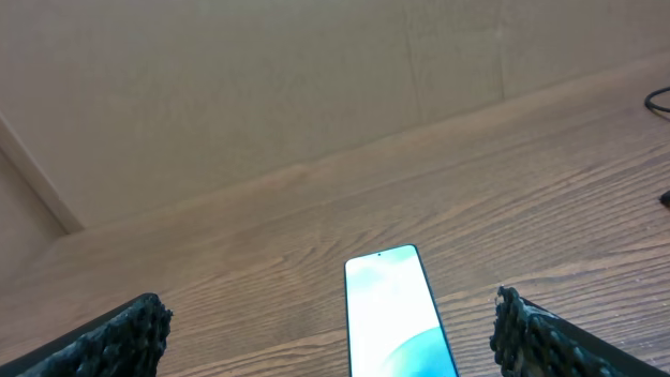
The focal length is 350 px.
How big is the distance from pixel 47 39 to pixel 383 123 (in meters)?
0.533

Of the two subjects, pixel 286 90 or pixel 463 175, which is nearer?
pixel 463 175

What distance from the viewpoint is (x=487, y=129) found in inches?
20.79

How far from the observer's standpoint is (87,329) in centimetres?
7.1

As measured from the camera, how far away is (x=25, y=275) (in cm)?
57.1

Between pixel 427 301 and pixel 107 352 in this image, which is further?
pixel 427 301

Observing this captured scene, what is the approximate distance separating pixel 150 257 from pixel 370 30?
1.552 feet

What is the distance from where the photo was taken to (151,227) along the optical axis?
0.586 meters

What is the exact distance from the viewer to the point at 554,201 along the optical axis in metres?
0.352

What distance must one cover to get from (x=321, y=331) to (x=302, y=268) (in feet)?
0.294

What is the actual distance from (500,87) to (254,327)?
54.2 cm

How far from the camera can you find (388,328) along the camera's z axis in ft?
0.931

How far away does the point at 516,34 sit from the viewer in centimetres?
55.9

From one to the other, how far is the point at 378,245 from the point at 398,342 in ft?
0.393

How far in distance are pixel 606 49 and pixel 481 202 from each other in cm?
43.3

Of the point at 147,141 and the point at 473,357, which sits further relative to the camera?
the point at 147,141

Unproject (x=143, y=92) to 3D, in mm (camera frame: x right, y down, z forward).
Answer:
(-309, -154, 556)

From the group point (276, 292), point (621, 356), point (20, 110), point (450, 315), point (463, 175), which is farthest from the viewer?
point (20, 110)

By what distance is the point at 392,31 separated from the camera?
54.4 centimetres

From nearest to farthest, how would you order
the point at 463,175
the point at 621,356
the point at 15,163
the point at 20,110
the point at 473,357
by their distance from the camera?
the point at 621,356 → the point at 473,357 → the point at 463,175 → the point at 20,110 → the point at 15,163

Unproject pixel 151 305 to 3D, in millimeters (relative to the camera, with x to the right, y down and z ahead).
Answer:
(-48, 30, 90)

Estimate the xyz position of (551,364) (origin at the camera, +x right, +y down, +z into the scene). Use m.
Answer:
(0.047, 0.038, 0.075)

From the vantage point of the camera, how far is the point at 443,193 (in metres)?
0.421
